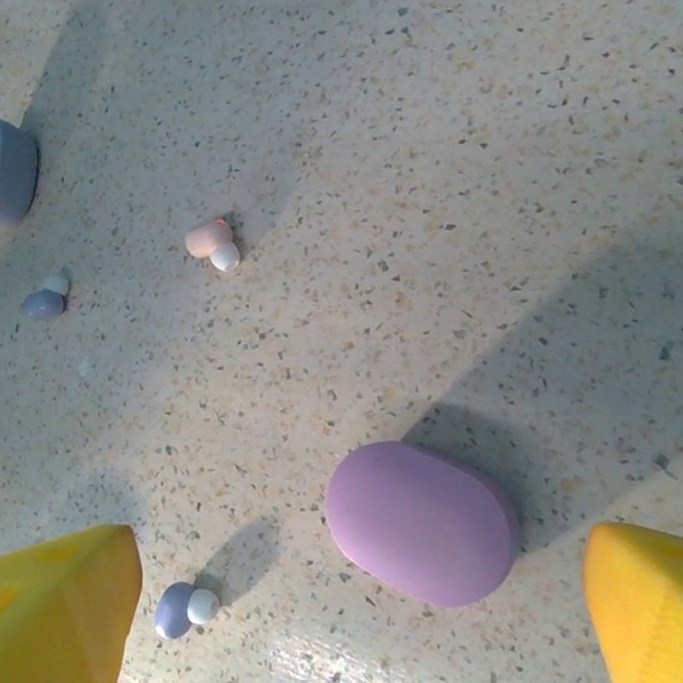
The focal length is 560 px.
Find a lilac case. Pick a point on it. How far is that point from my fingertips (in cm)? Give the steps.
Where the fingertips would meet: pixel (360, 554), depth ≈ 9.3 cm
Lilac case: pixel (417, 520), depth ≈ 16.1 cm
Ahead = object depth − fingertip depth = 16.1 − 9.3 = 6.8 cm
Right of the fingertips ≈ 1.8 cm
Down from the fingertips ≈ 1.6 cm
Total distance = √(ahead² + right² + down²) = √(6.8² + 1.8² + 1.6²) = 7.2 cm
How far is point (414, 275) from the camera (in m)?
0.203
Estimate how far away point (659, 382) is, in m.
0.162
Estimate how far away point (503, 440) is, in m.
0.180
